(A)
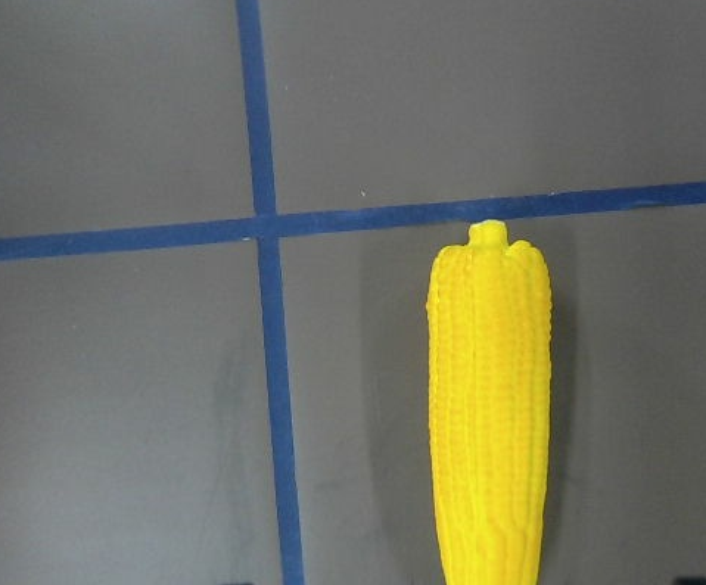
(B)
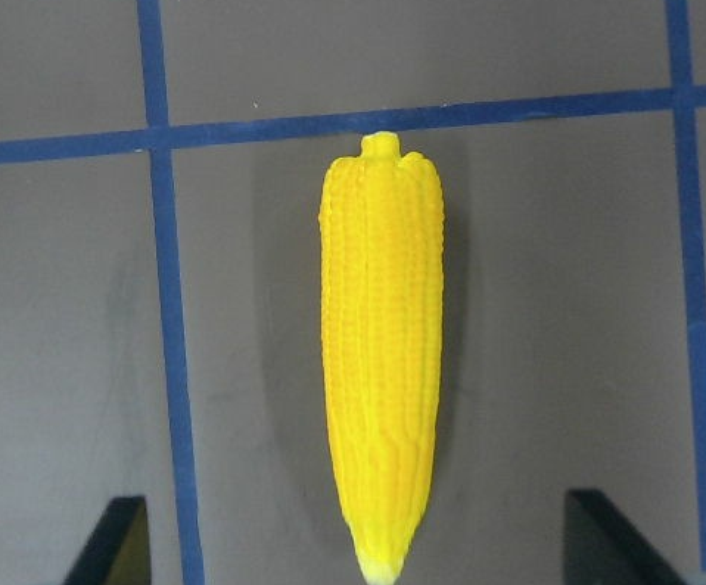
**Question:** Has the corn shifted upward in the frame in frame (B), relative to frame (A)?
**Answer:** yes

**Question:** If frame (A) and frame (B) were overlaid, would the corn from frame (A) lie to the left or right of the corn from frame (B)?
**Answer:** right

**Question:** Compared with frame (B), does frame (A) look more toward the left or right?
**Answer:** left

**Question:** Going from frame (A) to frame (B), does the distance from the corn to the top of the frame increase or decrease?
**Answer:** decrease

